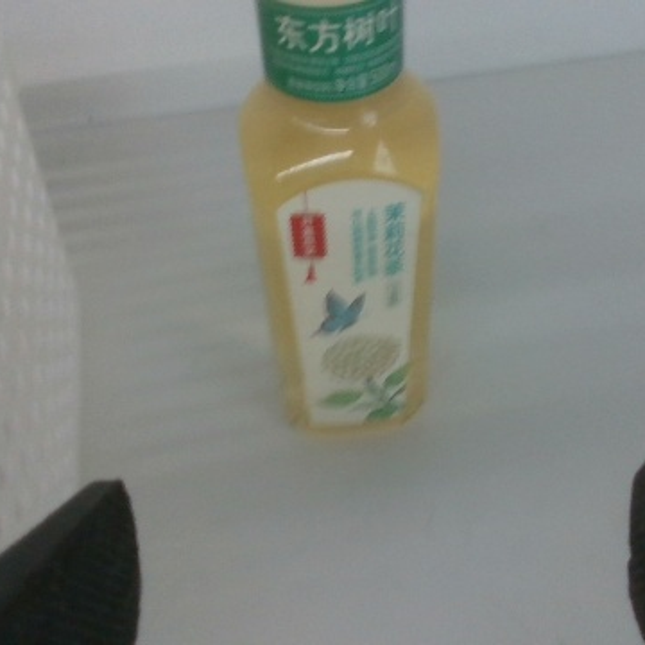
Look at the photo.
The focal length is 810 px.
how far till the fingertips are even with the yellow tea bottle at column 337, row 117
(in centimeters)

13.4 cm

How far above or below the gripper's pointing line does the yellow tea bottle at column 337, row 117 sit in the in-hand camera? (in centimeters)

up by 4.4 cm

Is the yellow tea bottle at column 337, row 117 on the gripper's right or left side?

left

